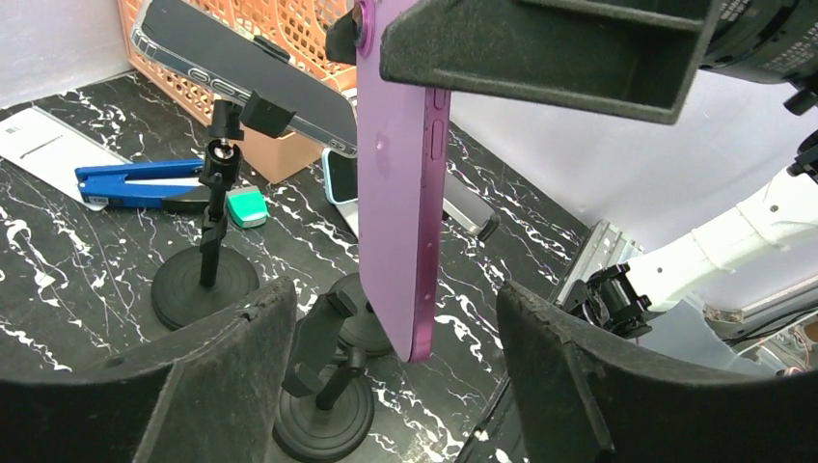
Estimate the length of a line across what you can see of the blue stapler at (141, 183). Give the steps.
Real size ≈ 5.3 cm
Endpoints: (141, 163), (143, 206)
Apparent size = √((143 − 141)² + (206 − 163)²) = 43 px
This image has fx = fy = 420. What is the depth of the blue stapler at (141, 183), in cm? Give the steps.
Distance from the camera = focal length × real size / apparent size = 420 × 5.3 / 43 = 51.8 cm
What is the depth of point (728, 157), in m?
0.630
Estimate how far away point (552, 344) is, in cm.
9.3
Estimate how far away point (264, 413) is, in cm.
11.5
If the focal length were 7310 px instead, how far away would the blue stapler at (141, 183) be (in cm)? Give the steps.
Distance from the camera = focal length × real size / apparent size = 7310 × 5.3 / 43 = 901.0 cm
